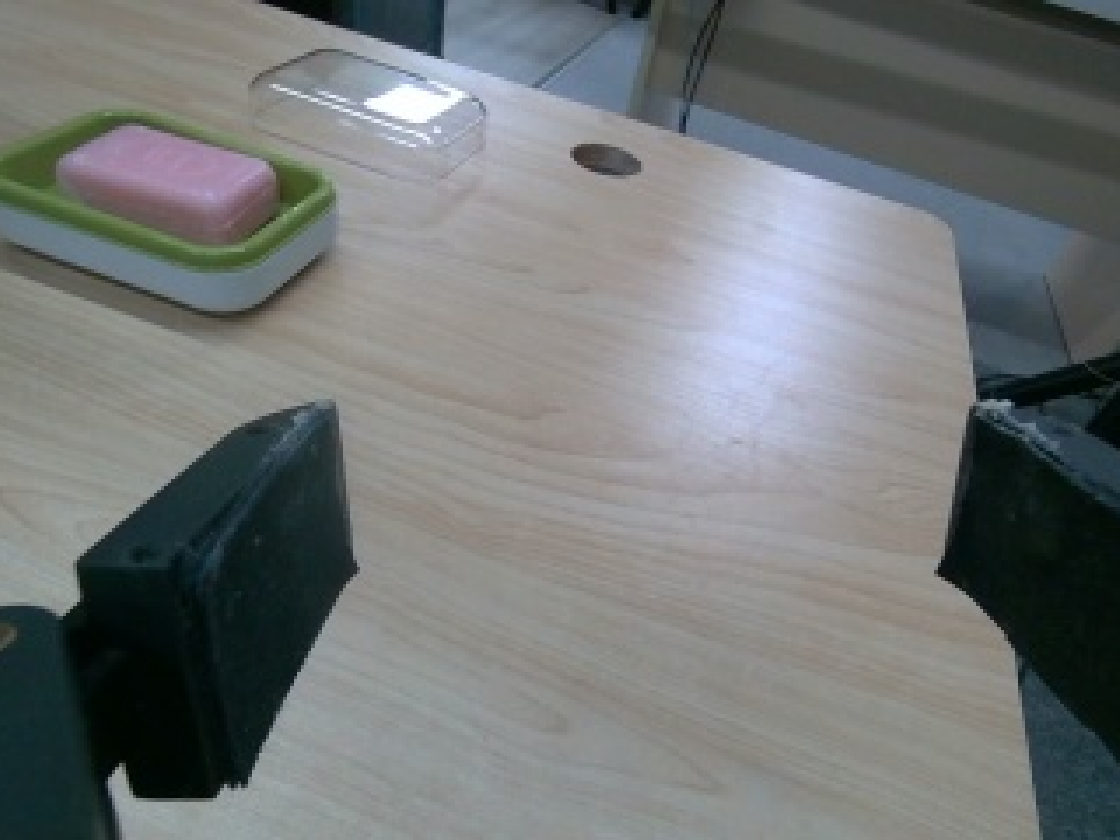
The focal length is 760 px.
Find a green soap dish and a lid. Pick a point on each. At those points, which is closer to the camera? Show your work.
Green soap dish: pixel (218, 278), depth: about 31.0 cm
Lid: pixel (348, 106), depth: about 44.9 cm
Compare the depths: 31.0 < 44.9
Closer to the camera: green soap dish
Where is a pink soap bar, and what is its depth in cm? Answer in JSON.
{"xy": [190, 187], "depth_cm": 32.3}
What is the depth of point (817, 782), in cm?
22.7
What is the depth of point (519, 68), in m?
2.46
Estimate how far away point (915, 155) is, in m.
1.42
